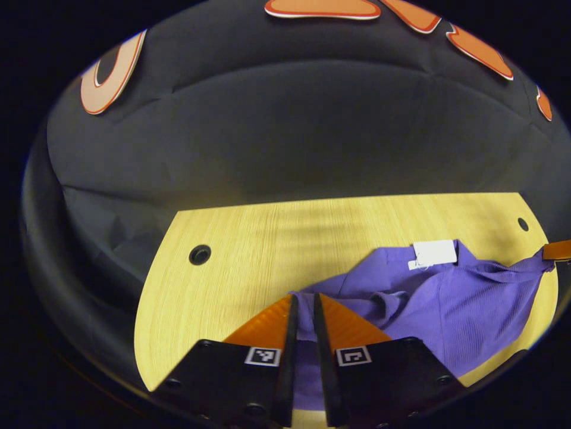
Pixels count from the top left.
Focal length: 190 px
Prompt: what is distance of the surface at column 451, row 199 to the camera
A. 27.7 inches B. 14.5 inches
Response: B

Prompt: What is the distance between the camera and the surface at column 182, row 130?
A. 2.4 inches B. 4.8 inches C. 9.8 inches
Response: C

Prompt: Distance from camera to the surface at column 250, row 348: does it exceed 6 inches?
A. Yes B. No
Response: B

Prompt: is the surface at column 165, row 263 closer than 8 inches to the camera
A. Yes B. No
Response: B

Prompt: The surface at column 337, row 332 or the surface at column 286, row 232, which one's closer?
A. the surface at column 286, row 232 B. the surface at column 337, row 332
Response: B

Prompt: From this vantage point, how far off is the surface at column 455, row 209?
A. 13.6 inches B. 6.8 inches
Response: A

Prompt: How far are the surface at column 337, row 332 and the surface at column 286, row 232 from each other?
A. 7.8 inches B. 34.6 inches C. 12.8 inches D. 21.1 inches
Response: C

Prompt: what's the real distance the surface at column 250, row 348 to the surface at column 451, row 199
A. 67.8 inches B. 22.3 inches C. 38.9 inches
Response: B

